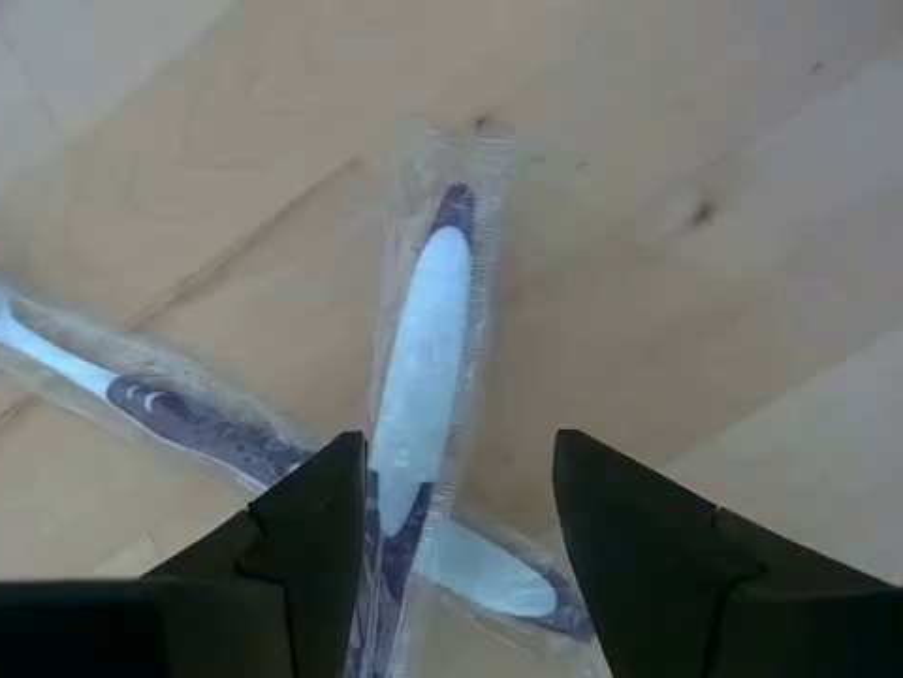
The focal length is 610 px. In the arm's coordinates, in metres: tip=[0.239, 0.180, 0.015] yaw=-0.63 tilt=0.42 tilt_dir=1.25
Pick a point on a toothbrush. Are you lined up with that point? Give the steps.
Toothbrush: pixel (476, 565)
Spot straight below the gripper: (458, 445)
Error right in the picture: about 0.003 m
Error up in the picture: about -0.025 m
Picture right, in the arm's axes = (cos(yaw), sin(yaw)) = (cos(-0.63), sin(-0.63)) = (0.808, -0.589)
Picture up, in the arm's axes = (-sin(yaw), cos(yaw)) = (0.589, 0.808)
Move = error right * picture right + error up * picture up = 0.003 * (0.808, -0.589) + (-0.025) * (0.589, 0.808) = (-0.012, -0.022) m
Target = tip + move = (0.239, 0.180) + (-0.012, -0.022) = (0.227, 0.158) m
Distance to move = sqrt((-0.012)^2 + (-0.022)^2) = 0.025 m
Lined up (within 0.02 m)? 0.025 >= 0.02, so no
